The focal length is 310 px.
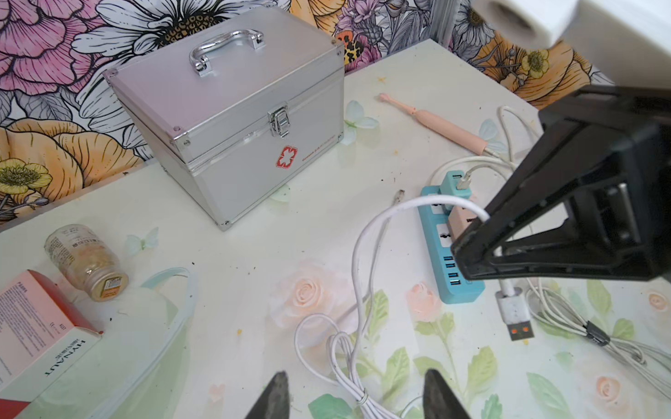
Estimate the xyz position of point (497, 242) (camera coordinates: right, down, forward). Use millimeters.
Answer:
(78, 15, 141)

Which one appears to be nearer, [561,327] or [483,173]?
[561,327]

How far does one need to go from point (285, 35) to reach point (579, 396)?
55.8cm

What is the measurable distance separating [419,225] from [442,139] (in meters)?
0.190

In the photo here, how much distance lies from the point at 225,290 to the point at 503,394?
1.167 feet

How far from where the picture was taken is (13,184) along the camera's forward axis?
464 mm

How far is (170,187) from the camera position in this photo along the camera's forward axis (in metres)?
0.502

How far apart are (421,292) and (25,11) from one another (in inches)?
21.39

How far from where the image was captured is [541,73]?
2.051 feet

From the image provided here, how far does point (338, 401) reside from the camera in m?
0.337

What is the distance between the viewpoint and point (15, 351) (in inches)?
13.07

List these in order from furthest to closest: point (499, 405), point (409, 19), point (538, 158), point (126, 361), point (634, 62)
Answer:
point (409, 19)
point (126, 361)
point (499, 405)
point (538, 158)
point (634, 62)

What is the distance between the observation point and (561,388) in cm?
33.4

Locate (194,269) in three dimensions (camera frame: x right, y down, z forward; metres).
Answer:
(-0.186, 0.075, 0.426)

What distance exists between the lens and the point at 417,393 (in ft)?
1.109

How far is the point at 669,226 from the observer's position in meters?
0.113

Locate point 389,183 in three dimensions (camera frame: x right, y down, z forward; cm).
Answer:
(9.0, -3.9, 50.2)

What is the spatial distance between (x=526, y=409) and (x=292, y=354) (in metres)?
0.271

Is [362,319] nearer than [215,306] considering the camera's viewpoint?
Yes

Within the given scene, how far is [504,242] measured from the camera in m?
0.140

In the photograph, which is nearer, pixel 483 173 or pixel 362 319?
pixel 362 319

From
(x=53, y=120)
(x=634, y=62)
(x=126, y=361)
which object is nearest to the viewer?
(x=634, y=62)

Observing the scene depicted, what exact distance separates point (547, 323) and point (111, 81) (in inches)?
23.55
